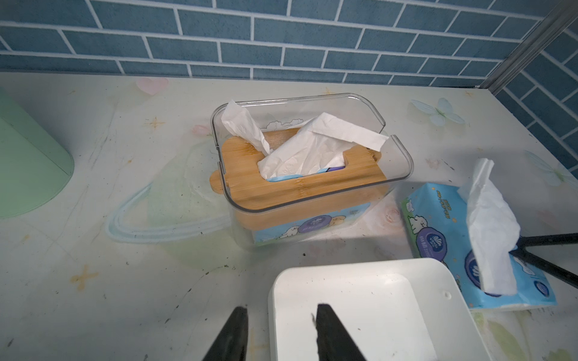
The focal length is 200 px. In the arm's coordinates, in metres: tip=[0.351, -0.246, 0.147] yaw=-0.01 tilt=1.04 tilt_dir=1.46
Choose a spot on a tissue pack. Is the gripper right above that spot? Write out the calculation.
Tissue pack: pixel (438, 238)
Going straight down, the gripper lands at: (260, 319)
Gap right in the image: about 0.206 m
Gap up in the image: about 0.078 m
Image right, in the arm's axes = (cos(yaw), sin(yaw)) = (cos(-0.01), sin(-0.01)) = (1.000, -0.010)
Image up, in the arm's axes = (-sin(yaw), cos(yaw)) = (0.010, 1.000)
Move = gap right * image right + gap up * image up = 0.206 * (1.000, -0.010) + 0.078 * (0.010, 1.000) = (0.207, 0.076) m
Goal = tip + move = (0.351, -0.246) + (0.207, 0.076) = (0.558, -0.170) m
Length of the move = sqrt(0.207^2 + 0.076^2) = 0.221 m
Lined up (within 0.02 m)? 0.221 >= 0.02, so no
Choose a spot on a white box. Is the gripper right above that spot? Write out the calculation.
White box: pixel (344, 312)
Going straight down, the gripper lands at: (260, 319)
Gap right in the image: about 0.092 m
Gap up in the image: about 0.007 m
Image right, in the arm's axes = (cos(yaw), sin(yaw)) = (cos(-0.01), sin(-0.01)) = (1.000, -0.010)
Image up, in the arm's axes = (-sin(yaw), cos(yaw)) = (0.010, 1.000)
Move = gap right * image right + gap up * image up = 0.092 * (1.000, -0.010) + 0.007 * (0.010, 1.000) = (0.092, 0.006) m
Goal = tip + move = (0.351, -0.246) + (0.092, 0.006) = (0.443, -0.240) m
Length of the move = sqrt(0.092^2 + 0.006^2) = 0.092 m
Lined up (within 0.02 m)? 0.092 >= 0.02, so no
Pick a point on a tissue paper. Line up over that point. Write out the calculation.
Tissue paper: pixel (491, 225)
Going straight down, the gripper lands at: (260, 319)
Gap right in the image: about 0.223 m
Gap up in the image: about 0.075 m
Image right, in the arm's axes = (cos(yaw), sin(yaw)) = (cos(-0.01), sin(-0.01)) = (1.000, -0.010)
Image up, in the arm's axes = (-sin(yaw), cos(yaw)) = (0.010, 1.000)
Move = gap right * image right + gap up * image up = 0.223 * (1.000, -0.010) + 0.075 * (0.010, 1.000) = (0.224, 0.073) m
Goal = tip + move = (0.351, -0.246) + (0.224, 0.073) = (0.575, -0.173) m
Length of the move = sqrt(0.224^2 + 0.073^2) = 0.236 m
Lined up to begin with (within 0.02 m)? 0.236 >= 0.02, so no
